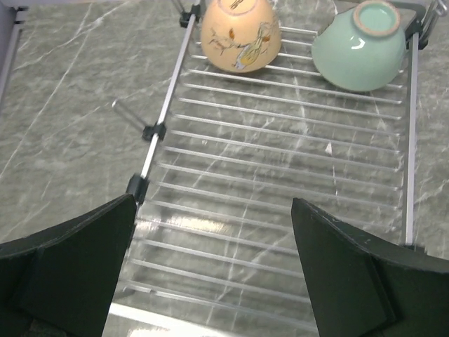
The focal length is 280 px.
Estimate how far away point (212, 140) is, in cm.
39.7
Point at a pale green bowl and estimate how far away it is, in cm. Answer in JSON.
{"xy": [358, 53], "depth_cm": 32.4}
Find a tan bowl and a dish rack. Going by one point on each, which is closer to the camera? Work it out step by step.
Tan bowl: pixel (240, 31), depth ≈ 33.0 cm
Dish rack: pixel (271, 136), depth ≈ 39.5 cm
Depths: 33.0 < 39.5
Closer: tan bowl
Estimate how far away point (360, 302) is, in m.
0.074
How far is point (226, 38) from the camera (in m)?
0.338
